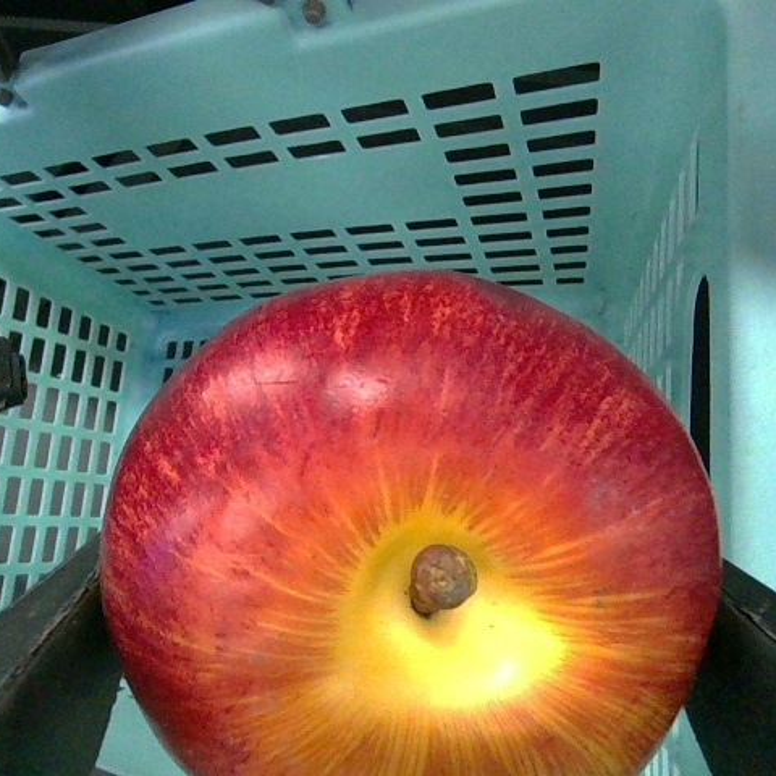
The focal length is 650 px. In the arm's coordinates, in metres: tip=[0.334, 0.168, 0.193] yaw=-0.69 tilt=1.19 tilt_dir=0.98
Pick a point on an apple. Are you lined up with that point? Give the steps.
Apple: pixel (414, 503)
Spot straight below the gripper: (390, 539)
Gap right in the picture: about 0.008 m
Gap up in the picture: about -0.011 m (as if seen from straight overhead; perspective puts the point's pixel above the landing spot)
Picture right, in the arm's axes = (cos(yaw), sin(yaw)) = (cos(-0.69), sin(-0.69)) = (0.771, -0.637)
Picture up, in the arm's axes = (-sin(yaw), cos(yaw)) = (0.637, 0.771)
Move = gap right * picture right + gap up * picture up = 0.008 * (0.771, -0.637) + (-0.011) * (0.637, 0.771) = (-0.001, -0.014) m
Target = tip + move = (0.334, 0.168) + (-0.001, -0.014) = (0.333, 0.154) m
Distance to move = sqrt((-0.001)^2 + (-0.014)^2) = 0.014 m
Lined up (within 0.02 m)? 0.014 < 0.02, so yes
